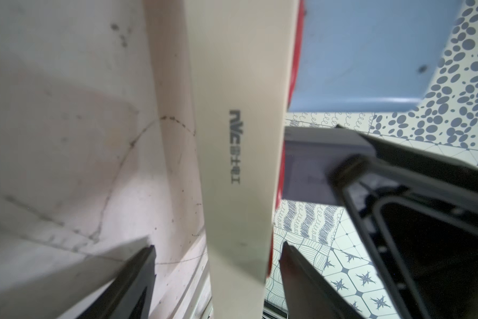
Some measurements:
Input: The gripper needs to line up with the beige power strip located at (241, 35); what side-to-side move does that take?
Output: right: 0.5 cm
Input: Please tell me the depth of the beige power strip located at (241, 35) as seen from the camera.
A) 4.4 cm
B) 2.5 cm
Output: A
Input: In the camera on the hand, the beige power strip located at (241, 35) is how much up or down from the gripper center line?
A) down: 9.3 cm
B) up: 9.3 cm
Output: B
